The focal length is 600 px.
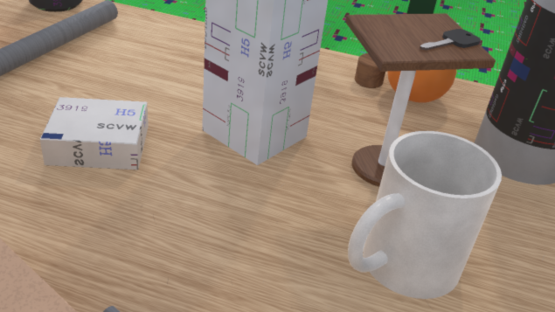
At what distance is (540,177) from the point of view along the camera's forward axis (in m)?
0.555

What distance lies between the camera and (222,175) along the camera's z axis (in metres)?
0.525

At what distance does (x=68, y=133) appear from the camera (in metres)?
0.504

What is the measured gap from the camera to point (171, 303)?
1.335ft

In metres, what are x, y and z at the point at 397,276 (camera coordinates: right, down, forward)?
(0.085, 0.086, 0.429)

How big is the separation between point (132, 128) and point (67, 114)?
0.202 ft

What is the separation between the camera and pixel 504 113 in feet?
1.783

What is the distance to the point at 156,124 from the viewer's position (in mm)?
578

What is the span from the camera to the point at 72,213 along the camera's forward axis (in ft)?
1.533

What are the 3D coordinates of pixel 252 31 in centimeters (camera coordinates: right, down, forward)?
(-2.0, -9.8, 47.7)

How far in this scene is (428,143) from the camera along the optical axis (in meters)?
0.440

